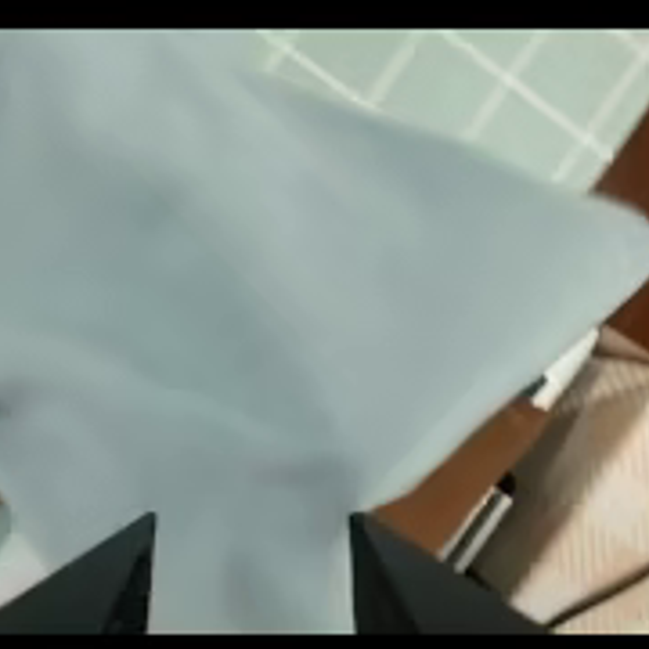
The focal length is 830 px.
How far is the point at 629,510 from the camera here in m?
0.571

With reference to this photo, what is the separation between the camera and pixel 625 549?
0.570 metres

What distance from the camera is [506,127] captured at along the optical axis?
1.521ft

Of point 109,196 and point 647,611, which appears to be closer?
point 109,196

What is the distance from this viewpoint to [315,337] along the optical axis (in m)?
0.406

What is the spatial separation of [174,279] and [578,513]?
0.339 m

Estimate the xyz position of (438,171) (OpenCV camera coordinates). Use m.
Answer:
(0.055, -0.075, 0.421)

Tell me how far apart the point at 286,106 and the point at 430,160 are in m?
0.076

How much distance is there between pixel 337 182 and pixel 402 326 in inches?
3.07

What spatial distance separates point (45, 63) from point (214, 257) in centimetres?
11.9

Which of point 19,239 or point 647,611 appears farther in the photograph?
point 647,611

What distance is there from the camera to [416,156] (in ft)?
1.378

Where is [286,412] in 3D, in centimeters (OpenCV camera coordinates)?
(-1.9, 4.3, 40.4)

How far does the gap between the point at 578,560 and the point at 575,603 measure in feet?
0.094

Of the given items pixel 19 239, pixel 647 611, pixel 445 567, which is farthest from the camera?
pixel 647 611

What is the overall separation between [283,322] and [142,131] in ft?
0.370

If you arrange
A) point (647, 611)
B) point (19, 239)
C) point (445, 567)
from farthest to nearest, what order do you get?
point (647, 611) > point (19, 239) > point (445, 567)

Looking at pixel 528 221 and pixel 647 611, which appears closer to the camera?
pixel 528 221

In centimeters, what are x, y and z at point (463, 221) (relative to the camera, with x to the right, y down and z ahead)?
(6.8, -5.1, 42.2)

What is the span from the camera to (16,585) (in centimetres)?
41.9

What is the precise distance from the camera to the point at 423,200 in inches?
16.54

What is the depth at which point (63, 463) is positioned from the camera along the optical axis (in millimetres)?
394

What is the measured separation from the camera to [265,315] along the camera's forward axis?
40.3 cm
